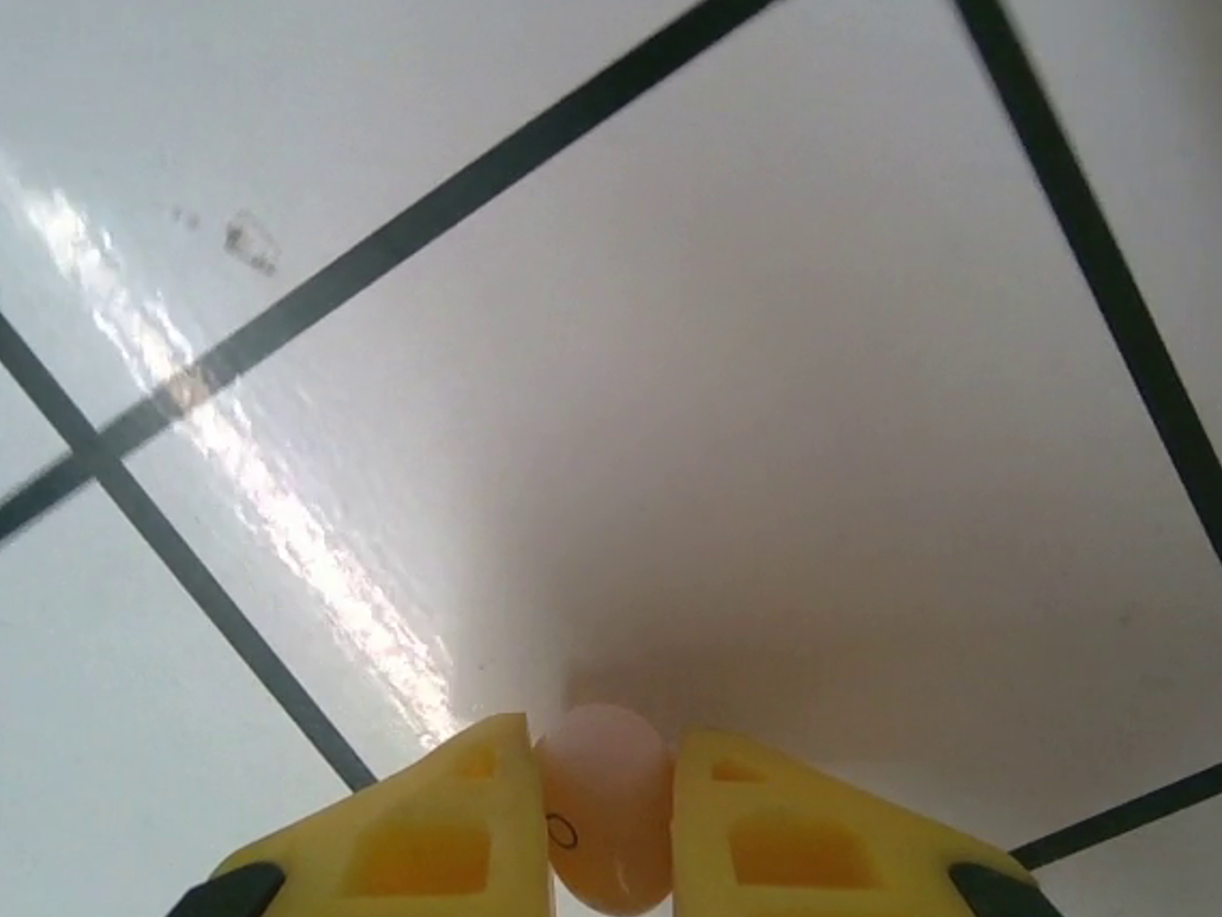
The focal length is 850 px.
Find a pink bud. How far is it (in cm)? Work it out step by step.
Position in the image: (611, 806)
Edge pixels: (604, 705), (604, 913)
Apparent size = 913 - 705 = 208 px
True size ≈ 2.0 cm
Distance = focal length × true size / apparent size = 850 × 2.0 / 208 = 8.2 cm
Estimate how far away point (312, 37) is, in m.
0.08
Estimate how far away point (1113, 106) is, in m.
0.08
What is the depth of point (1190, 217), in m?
0.08
